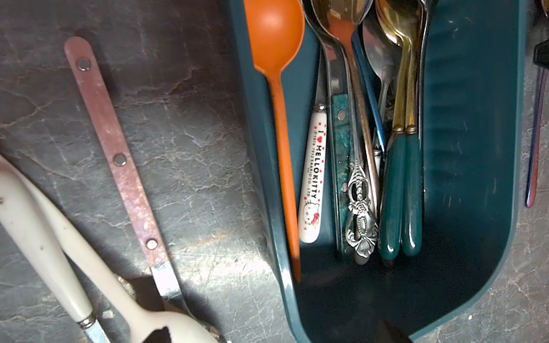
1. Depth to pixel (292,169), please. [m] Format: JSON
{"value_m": 0.20}
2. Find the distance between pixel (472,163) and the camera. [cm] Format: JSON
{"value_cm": 21}
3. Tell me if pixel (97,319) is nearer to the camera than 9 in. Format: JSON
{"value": true}
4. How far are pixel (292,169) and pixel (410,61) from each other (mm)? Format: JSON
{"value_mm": 99}
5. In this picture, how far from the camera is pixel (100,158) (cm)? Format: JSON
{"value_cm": 16}
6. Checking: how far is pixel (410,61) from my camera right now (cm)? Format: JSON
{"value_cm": 19}
